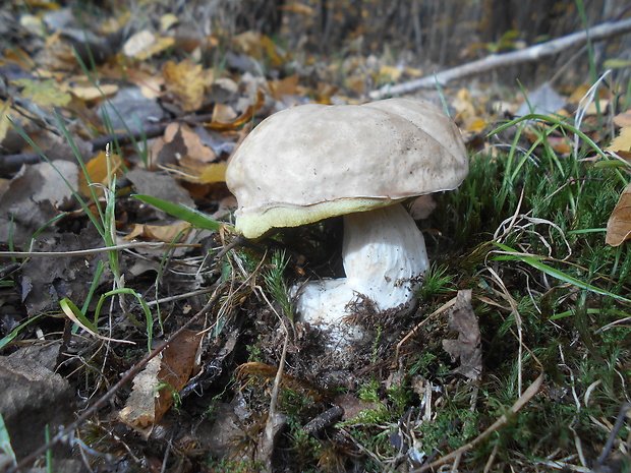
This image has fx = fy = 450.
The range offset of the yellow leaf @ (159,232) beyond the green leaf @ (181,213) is 4.9 cm.
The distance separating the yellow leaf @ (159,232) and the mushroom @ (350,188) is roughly 12.6 cm.
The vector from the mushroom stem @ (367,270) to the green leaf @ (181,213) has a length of 8.3 cm.
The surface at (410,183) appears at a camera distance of 15.9 cm.
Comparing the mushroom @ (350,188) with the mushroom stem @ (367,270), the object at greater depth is the mushroom stem.
